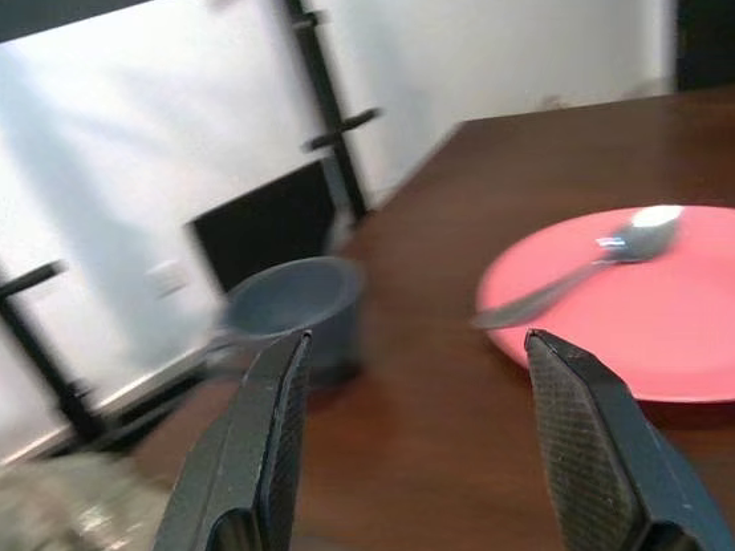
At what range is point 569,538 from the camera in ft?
0.282

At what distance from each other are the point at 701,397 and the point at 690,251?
6.35 inches

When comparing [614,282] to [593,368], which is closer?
[593,368]

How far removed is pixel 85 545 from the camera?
0.673m

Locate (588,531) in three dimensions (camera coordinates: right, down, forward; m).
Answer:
(0.032, 0.038, 0.079)

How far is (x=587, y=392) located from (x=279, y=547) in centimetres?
5.1

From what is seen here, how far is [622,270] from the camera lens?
398mm

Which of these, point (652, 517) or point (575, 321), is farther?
point (575, 321)

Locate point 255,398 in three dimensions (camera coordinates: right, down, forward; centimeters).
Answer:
(-1.7, 1.9, 8.2)

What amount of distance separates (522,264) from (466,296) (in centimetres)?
5.0

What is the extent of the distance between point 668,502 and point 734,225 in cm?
41.7

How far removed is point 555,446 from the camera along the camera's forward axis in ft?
0.306

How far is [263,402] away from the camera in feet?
0.267

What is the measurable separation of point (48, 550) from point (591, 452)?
81.6 cm

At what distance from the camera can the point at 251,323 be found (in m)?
0.373

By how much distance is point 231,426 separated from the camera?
0.077m

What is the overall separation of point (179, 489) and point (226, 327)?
0.297 m

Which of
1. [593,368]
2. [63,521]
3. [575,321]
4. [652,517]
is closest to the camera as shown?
[652,517]

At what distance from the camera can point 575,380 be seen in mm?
87

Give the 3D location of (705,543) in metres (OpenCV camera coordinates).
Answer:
(0.039, 0.031, 0.062)

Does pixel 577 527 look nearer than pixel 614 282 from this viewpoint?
Yes

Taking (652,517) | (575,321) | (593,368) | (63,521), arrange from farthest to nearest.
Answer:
(63,521) > (575,321) > (593,368) > (652,517)

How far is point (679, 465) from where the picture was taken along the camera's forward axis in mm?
71
